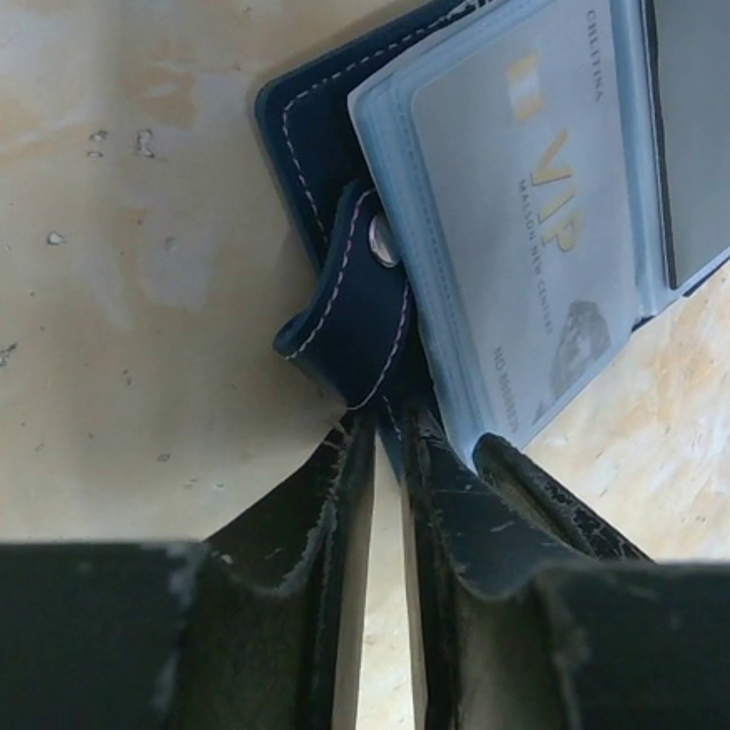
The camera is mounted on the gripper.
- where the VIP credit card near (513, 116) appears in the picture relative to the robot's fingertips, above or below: above
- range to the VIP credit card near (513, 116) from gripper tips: 6.6 centimeters
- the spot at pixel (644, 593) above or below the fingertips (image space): below
